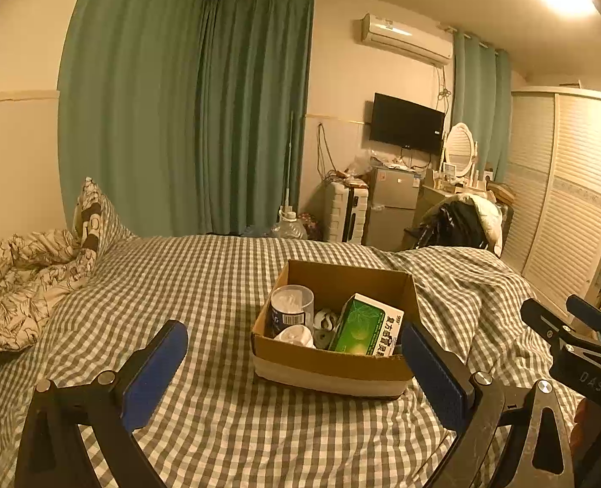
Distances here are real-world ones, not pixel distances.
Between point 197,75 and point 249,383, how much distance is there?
7.587 ft

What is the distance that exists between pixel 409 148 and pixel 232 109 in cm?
160.0

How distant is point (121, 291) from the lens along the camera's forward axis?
44.0cm

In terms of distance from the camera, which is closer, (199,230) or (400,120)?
(400,120)

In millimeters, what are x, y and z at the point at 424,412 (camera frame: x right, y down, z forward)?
(186, 248, 293)

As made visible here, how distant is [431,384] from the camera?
0.080 meters

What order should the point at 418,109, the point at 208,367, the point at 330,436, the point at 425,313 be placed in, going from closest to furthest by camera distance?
the point at 330,436 → the point at 208,367 → the point at 425,313 → the point at 418,109

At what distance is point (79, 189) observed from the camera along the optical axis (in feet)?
2.251

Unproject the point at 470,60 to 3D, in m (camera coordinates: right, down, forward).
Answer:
(1.739, -1.869, 1.711)

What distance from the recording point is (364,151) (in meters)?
2.129

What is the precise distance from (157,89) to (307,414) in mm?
1620

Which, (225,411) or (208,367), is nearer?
(225,411)

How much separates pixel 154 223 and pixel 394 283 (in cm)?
138.7

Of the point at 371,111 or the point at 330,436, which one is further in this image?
the point at 371,111

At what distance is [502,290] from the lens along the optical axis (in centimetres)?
45.3

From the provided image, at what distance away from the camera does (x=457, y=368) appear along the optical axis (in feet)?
0.235

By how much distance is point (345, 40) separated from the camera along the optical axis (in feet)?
5.761

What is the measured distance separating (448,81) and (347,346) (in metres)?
2.753

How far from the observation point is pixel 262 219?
233.9 centimetres

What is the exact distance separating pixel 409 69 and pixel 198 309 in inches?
99.88

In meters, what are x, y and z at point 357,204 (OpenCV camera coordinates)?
(0.421, -0.290, 1.867)

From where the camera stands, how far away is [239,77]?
1.867 metres

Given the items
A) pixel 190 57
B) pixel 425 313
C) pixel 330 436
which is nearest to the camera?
pixel 330 436
